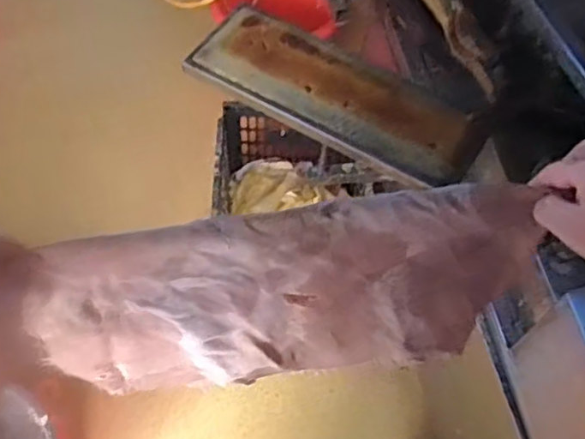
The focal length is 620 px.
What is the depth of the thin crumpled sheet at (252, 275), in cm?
54.0
